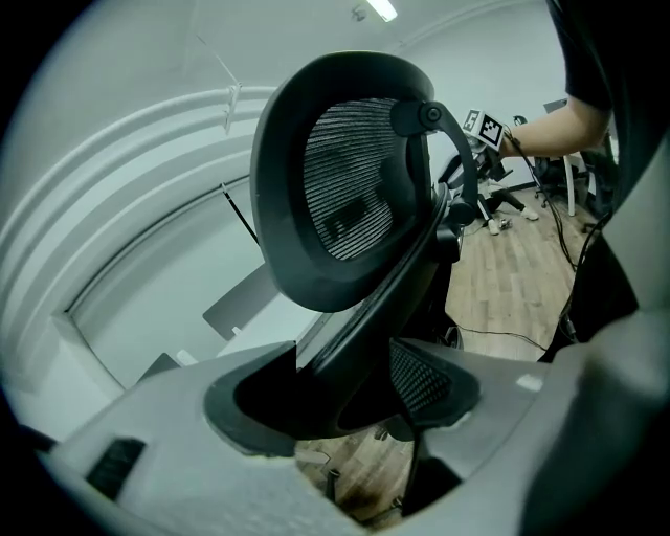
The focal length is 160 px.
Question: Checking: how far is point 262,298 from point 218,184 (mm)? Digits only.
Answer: 1035

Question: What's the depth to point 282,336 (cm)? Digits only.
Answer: 63.4

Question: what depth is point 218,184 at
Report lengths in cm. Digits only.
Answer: 105.4

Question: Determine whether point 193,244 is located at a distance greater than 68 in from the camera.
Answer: No.

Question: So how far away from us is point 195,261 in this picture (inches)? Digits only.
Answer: 37.8

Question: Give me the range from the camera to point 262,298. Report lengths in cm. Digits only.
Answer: 101.2

